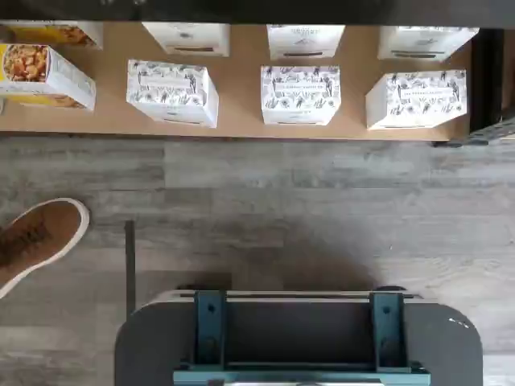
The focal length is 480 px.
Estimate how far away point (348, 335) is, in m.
0.676
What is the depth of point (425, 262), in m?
1.000
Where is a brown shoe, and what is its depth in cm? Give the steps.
Location: (36, 241)
Opposite edges: (18, 216), (50, 263)
Size in the image = sqrt((50 - 18)^2 + (263 - 216)^2) = 57 px
True size: about 11.4 cm
Depth = focal length * true size / size in the image = 480 * 11.4 / 57 = 96.0 cm
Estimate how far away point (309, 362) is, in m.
0.676
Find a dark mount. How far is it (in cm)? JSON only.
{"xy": [297, 338], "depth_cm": 67.8}
